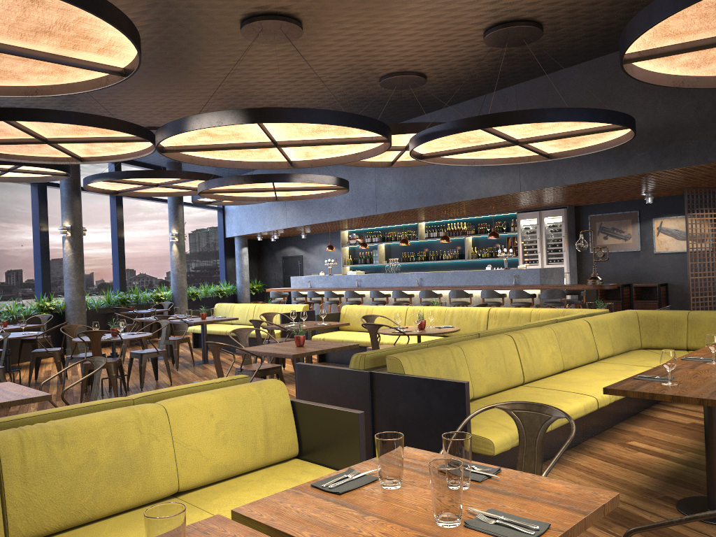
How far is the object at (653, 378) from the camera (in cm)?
388.1
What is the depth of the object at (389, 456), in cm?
216.8
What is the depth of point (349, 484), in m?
2.233
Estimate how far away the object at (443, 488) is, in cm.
183.7
